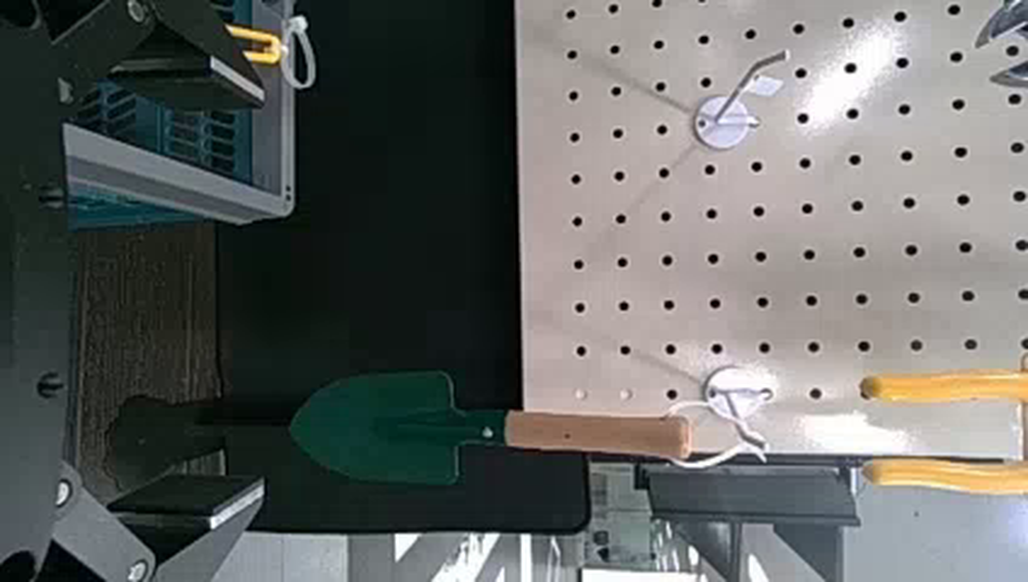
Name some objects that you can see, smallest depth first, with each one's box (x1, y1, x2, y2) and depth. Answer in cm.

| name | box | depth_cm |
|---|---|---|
| yellow-handled tool | [861, 369, 1028, 495] | 23.0 |
| green garden trowel | [291, 371, 691, 485] | 28.4 |
| white pegboard | [516, 0, 1028, 458] | 32.1 |

